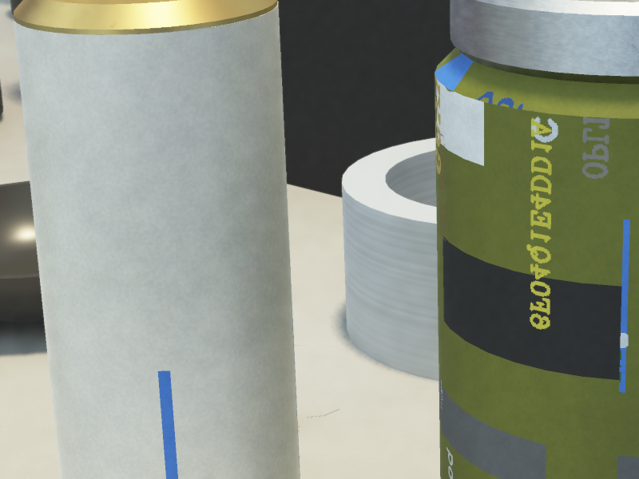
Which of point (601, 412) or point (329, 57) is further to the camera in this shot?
point (329, 57)

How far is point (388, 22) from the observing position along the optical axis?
1.902ft

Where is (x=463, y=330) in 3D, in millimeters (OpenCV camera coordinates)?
(29, 18, 314)

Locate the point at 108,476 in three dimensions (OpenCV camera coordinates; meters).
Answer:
(-0.044, 0.049, 0.319)

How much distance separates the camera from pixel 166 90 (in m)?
0.29

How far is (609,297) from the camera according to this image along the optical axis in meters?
0.29

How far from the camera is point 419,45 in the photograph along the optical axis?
1.875ft

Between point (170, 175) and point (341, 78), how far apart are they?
31.5cm

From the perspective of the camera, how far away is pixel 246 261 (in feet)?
1.01

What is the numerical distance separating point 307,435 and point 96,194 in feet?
0.46

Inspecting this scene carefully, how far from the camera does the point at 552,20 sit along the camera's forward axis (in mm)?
280

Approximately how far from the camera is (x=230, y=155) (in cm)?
30.0

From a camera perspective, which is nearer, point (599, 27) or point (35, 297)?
point (599, 27)

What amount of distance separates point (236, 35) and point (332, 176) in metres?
0.33

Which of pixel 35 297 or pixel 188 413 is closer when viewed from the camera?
pixel 188 413

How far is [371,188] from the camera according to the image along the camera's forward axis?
467 millimetres

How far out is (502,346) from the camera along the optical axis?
305mm

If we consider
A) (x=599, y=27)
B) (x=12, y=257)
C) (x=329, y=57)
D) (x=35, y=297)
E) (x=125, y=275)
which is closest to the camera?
(x=599, y=27)

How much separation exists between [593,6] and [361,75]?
0.32 metres

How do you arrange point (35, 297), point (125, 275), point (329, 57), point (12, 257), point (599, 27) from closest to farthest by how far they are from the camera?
point (599, 27) → point (125, 275) → point (35, 297) → point (12, 257) → point (329, 57)

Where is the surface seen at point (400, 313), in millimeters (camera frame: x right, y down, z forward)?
(24, 21, 449)

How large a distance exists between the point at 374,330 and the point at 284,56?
0.19m
